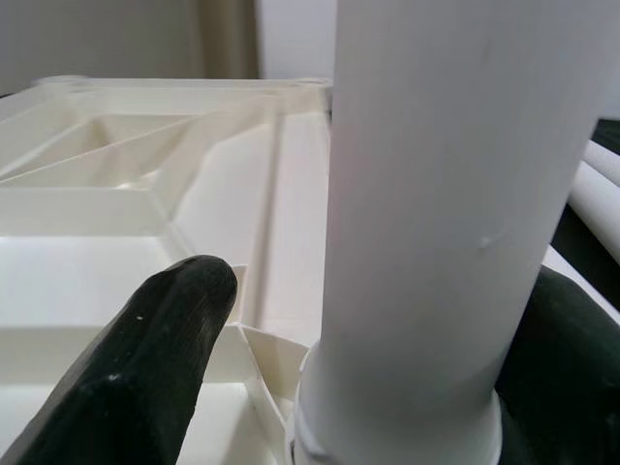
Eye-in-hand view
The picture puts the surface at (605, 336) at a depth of 6.1 cm.
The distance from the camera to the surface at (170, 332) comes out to 6.5 cm.
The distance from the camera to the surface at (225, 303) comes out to 8.8 cm.
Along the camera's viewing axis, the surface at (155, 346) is 6.2 cm out.
